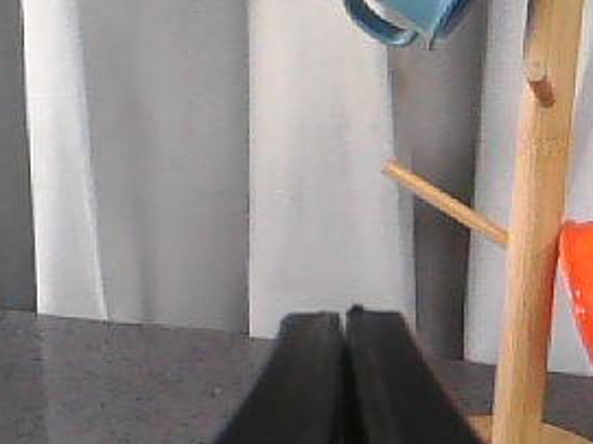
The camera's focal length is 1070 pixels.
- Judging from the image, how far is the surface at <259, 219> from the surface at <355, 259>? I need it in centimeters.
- 6.4 cm
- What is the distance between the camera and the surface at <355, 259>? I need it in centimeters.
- 63.1 cm
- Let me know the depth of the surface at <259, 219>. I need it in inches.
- 25.6 in
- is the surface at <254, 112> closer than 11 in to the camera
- no
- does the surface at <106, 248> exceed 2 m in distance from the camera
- no
